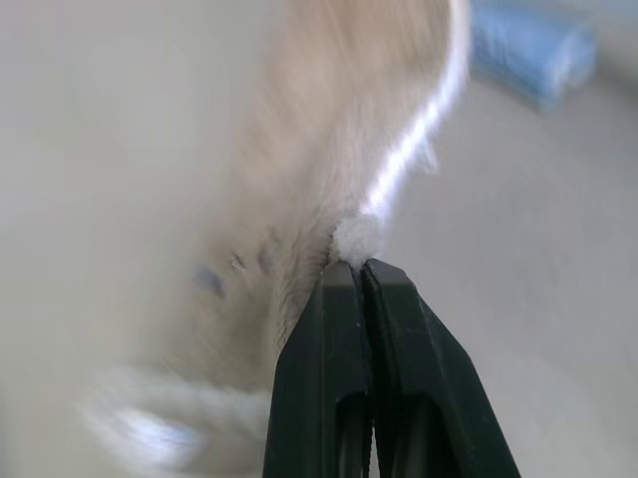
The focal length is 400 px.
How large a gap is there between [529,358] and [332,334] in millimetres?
182

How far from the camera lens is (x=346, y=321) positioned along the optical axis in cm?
6.9

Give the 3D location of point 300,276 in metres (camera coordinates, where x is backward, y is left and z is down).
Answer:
(-0.099, 0.005, 0.009)

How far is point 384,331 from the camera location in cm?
6.8

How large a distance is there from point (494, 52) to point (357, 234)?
38.4cm

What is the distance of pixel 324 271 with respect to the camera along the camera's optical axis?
85 mm

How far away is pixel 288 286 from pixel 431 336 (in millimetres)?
43

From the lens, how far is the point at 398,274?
83 millimetres

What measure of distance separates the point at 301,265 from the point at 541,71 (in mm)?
385

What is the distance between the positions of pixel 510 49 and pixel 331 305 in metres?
0.42

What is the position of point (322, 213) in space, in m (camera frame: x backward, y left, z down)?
(-0.106, -0.001, -0.007)

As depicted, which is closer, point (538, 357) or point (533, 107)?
point (538, 357)

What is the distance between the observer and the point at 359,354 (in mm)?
64

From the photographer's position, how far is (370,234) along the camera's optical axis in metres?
0.10

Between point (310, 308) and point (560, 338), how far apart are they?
0.20m

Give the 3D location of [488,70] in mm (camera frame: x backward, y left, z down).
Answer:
(-384, -167, -168)

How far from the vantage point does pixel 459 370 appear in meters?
0.06

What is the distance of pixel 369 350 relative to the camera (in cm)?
6.8

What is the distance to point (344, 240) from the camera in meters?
0.09
